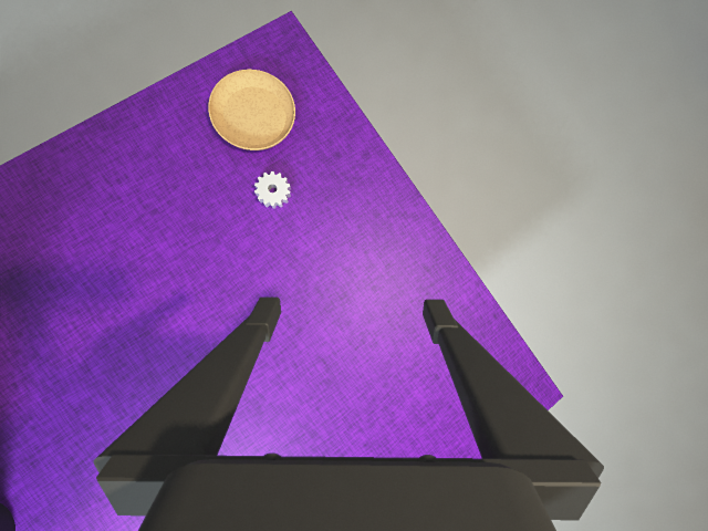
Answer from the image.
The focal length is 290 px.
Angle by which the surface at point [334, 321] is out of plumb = 90 deg
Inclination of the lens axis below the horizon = 81 deg
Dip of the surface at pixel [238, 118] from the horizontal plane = 0 deg
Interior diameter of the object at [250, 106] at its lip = 4.6 inches
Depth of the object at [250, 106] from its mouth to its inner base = 0.7 inches
